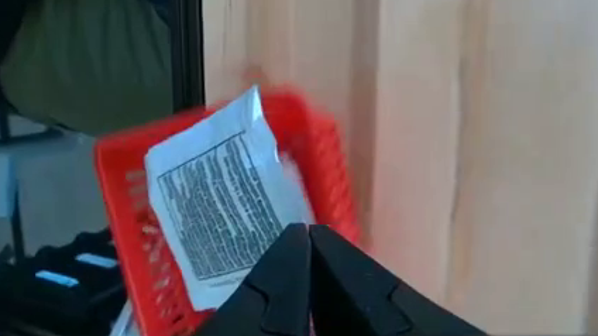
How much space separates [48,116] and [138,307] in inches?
16.63

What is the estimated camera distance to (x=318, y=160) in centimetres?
17.9

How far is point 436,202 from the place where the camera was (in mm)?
199

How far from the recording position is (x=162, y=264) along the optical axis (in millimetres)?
213

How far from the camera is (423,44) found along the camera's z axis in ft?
0.620

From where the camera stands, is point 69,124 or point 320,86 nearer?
point 320,86

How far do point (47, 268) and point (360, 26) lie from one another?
32.0cm

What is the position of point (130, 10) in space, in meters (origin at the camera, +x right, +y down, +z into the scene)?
(-0.180, -0.168, 0.474)

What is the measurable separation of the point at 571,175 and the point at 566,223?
0.019m

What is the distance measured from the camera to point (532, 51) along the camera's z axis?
0.174 m

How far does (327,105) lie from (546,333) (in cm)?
13.1

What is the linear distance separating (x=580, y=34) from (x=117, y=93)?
1.445 ft

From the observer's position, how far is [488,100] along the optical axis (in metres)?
0.183

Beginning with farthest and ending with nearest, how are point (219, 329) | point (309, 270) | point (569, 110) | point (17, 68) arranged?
point (17, 68)
point (569, 110)
point (309, 270)
point (219, 329)

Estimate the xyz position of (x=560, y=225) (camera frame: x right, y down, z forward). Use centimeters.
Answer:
(10.0, 2.2, 18.1)

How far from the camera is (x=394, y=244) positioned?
210 mm

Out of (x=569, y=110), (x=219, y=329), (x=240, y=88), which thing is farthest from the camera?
(x=240, y=88)

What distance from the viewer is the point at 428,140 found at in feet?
0.642

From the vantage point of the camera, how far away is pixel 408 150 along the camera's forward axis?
0.655 feet

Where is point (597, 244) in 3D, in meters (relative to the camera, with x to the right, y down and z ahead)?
(0.111, 0.029, 0.178)

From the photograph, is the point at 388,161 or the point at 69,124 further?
the point at 69,124

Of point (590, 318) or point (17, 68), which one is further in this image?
point (17, 68)
